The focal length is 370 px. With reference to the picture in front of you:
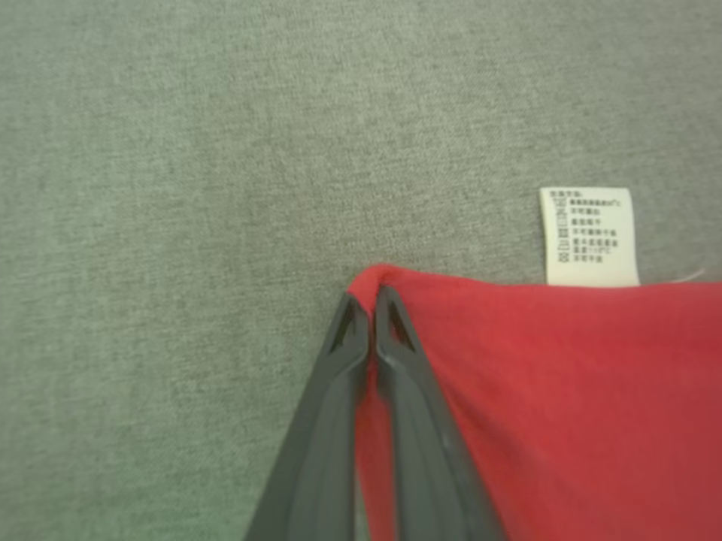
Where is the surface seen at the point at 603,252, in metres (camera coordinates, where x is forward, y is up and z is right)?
(0.093, 0.005, 0.063)

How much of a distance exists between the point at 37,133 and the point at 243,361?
0.261 feet

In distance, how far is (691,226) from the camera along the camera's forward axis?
0.316 ft

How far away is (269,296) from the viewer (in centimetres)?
8.3

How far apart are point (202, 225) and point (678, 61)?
0.489ft

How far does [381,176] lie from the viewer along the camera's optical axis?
93 mm

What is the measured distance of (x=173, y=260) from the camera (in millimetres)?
84

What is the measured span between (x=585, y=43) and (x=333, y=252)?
0.101 metres

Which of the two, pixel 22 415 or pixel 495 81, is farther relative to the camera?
pixel 495 81

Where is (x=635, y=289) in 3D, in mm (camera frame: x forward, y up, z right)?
(93, -5, 72)

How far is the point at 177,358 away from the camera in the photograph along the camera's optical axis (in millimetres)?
79

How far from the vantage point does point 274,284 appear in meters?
0.084

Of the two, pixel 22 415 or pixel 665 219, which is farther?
pixel 665 219

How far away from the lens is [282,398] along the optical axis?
0.258ft

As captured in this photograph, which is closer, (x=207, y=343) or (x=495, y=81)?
(x=207, y=343)

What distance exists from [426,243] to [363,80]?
0.160ft

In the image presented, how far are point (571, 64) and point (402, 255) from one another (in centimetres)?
7.9

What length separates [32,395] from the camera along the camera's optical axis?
75 mm

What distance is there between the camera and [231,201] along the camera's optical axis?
0.289ft

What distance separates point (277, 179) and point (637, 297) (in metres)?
0.098

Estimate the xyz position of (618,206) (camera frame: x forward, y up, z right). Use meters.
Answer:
(0.096, 0.017, 0.068)
